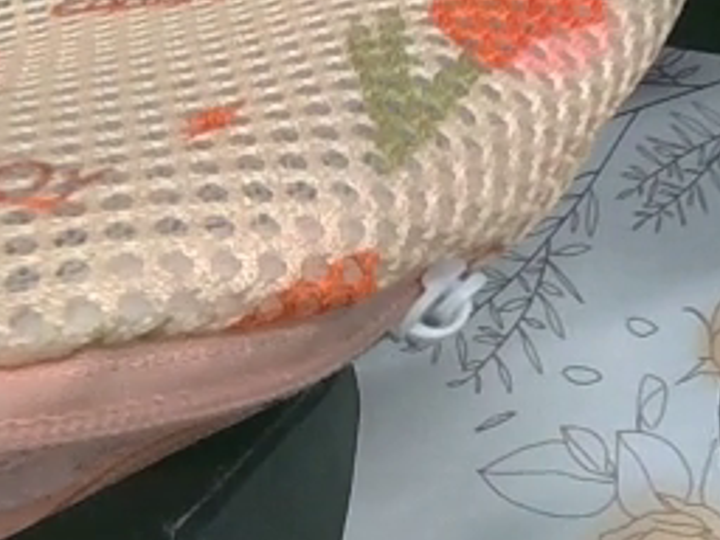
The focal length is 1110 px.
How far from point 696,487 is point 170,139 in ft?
0.462

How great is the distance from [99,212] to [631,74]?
0.052 m

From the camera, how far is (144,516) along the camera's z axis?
3.78 inches

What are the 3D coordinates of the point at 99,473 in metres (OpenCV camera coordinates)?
(-0.025, 0.020, 0.112)

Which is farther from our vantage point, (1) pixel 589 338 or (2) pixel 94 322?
(1) pixel 589 338

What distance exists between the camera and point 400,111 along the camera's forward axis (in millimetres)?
97

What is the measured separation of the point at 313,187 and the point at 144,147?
0.017m

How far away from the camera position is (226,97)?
103 millimetres

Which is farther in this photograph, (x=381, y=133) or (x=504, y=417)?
(x=504, y=417)

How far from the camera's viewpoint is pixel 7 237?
9.3 centimetres

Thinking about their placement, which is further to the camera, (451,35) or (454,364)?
(454,364)

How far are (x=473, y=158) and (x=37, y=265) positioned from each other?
0.118 ft

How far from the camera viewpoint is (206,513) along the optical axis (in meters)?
0.096

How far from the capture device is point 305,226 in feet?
0.292

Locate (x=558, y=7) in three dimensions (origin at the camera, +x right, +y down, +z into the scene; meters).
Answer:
(0.019, -0.025, 0.105)

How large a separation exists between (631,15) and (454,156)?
28mm

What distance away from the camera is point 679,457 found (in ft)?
0.667

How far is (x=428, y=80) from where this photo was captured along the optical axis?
0.326ft

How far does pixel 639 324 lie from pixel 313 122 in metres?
0.127

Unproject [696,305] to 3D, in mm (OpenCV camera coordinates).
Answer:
(66, 7, 210)

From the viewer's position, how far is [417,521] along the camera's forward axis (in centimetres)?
19.7
